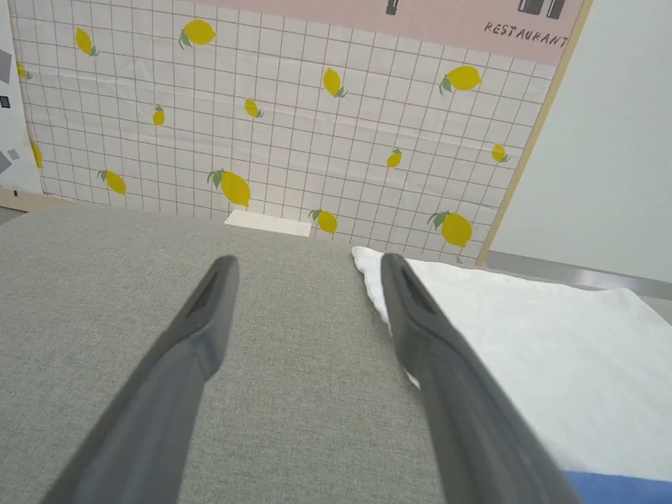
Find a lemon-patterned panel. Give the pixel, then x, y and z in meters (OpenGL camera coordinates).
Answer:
(268, 135), at (-0.164, 0.284, -0.861)

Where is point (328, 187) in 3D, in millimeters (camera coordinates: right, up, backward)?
(-20, 166, -923)

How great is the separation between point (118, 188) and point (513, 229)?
1.153 metres

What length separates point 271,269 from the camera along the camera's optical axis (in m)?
0.378

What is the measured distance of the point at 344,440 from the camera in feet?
0.765

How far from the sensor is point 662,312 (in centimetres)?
47.5

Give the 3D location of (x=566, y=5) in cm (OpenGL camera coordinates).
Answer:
(45.1, 48.3, -72.6)

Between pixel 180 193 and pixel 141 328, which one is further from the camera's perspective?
pixel 180 193

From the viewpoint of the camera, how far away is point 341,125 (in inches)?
33.35

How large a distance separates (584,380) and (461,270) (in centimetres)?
16.7

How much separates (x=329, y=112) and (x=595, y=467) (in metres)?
0.766

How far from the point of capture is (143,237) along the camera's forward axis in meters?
0.392

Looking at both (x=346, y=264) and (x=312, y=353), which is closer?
(x=312, y=353)

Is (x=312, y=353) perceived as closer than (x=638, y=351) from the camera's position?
Yes

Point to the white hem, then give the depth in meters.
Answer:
[565,357], 0.342 meters

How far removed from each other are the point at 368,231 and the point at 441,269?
1.782 feet

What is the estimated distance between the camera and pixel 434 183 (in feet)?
2.992

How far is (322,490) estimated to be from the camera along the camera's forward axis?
207 millimetres

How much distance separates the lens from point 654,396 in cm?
32.1
